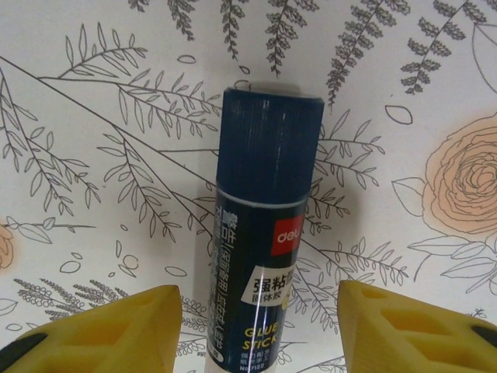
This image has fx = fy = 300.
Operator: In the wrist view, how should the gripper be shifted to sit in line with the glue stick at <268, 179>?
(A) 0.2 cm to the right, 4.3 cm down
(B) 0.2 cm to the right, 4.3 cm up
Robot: (B) 0.2 cm to the right, 4.3 cm up
